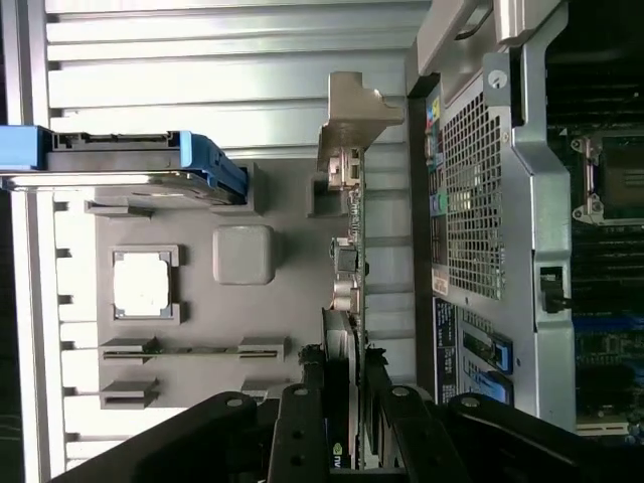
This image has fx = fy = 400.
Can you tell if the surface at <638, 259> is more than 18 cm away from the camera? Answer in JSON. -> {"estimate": true}
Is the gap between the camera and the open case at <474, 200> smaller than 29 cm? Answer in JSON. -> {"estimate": true}
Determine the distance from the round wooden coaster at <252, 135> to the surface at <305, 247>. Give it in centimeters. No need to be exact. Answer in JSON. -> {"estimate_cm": null}
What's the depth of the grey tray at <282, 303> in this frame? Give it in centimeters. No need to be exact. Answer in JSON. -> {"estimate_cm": 33}
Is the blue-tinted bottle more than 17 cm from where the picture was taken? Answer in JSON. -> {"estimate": null}
